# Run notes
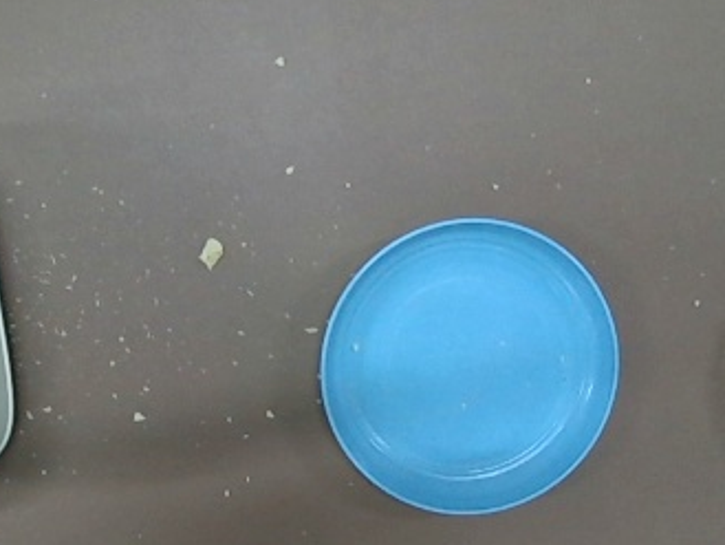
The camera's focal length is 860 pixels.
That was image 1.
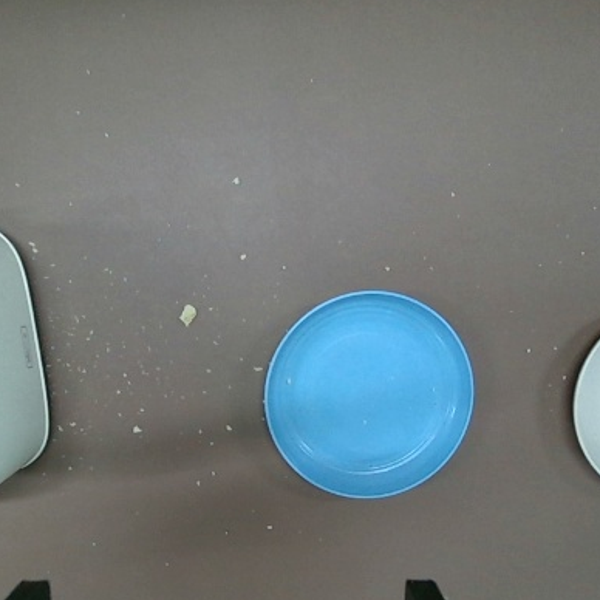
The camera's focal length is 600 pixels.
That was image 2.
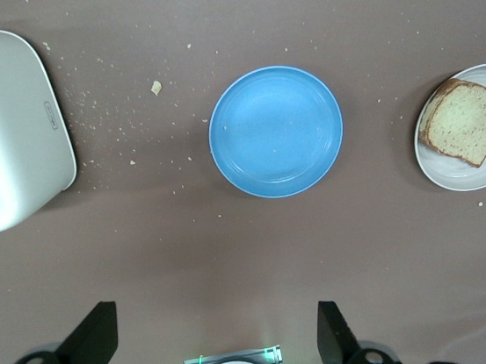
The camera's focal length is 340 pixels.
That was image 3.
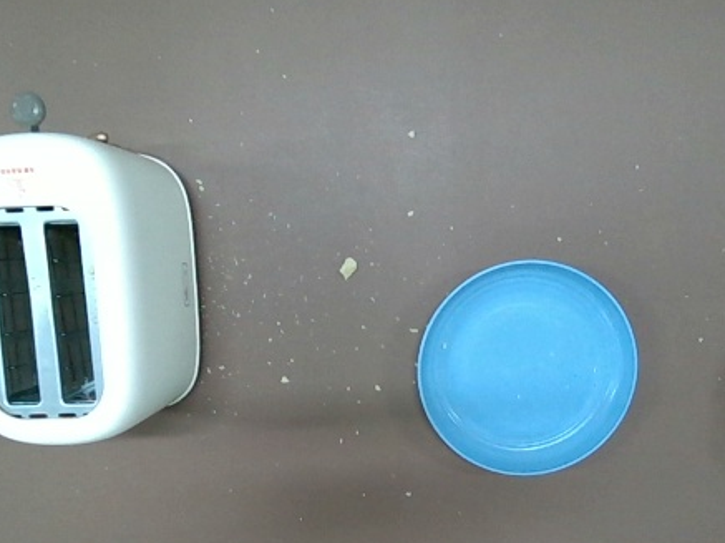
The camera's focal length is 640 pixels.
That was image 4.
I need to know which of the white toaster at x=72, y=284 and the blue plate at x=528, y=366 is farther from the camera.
blue plate
